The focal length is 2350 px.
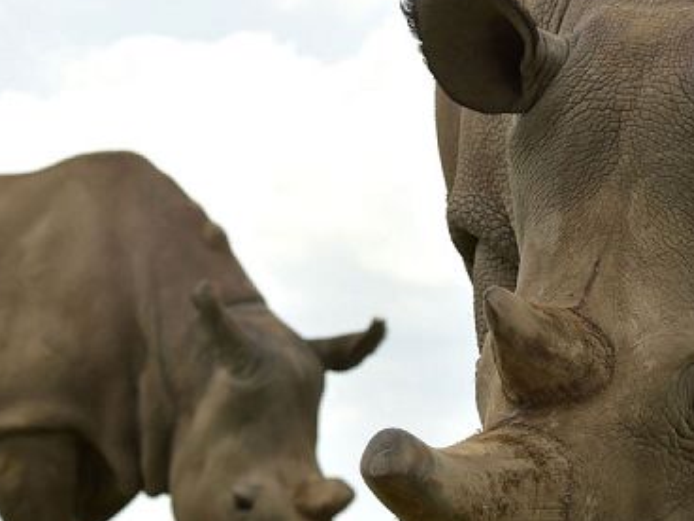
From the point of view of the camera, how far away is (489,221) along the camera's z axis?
7.10 metres

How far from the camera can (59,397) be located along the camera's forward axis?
1368cm

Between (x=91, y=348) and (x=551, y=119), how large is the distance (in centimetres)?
777

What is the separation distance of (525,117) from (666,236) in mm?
631

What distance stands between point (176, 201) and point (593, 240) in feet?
28.8

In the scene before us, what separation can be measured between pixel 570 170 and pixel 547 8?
116 centimetres

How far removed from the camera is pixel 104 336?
13.8 meters

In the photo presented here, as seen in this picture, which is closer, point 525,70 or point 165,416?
point 525,70

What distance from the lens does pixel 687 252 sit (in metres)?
6.03

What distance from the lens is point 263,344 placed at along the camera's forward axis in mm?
13642

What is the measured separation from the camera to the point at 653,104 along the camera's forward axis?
6.21 metres

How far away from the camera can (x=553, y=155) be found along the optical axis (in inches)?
248

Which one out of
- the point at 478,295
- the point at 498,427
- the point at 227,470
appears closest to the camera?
the point at 498,427

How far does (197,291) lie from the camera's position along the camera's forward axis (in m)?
13.4

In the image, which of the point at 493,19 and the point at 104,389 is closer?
the point at 493,19

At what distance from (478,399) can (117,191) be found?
337 inches

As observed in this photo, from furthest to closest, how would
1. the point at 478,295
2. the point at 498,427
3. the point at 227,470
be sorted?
the point at 227,470 → the point at 478,295 → the point at 498,427

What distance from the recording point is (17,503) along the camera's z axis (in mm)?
13641

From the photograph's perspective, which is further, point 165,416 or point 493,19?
point 165,416

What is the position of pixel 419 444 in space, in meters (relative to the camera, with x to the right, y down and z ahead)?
(0.16, 0.40, 5.14)

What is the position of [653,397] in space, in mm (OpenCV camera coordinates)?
(751, 335, 5747)

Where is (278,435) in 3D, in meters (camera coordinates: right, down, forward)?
(-0.39, 1.00, 13.48)

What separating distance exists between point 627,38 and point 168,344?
7.66m
